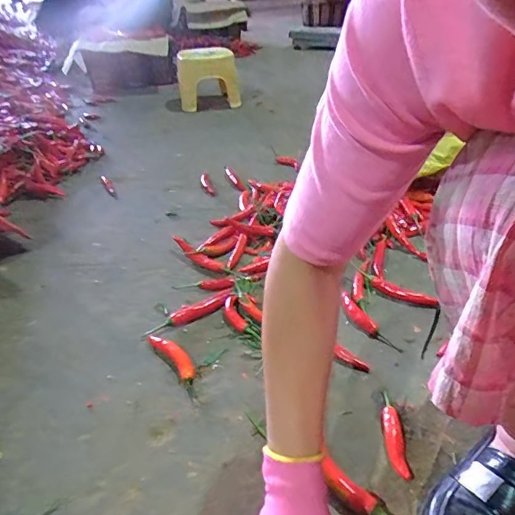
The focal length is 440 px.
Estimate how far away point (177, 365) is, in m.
0.659
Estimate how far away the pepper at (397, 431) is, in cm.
56.9
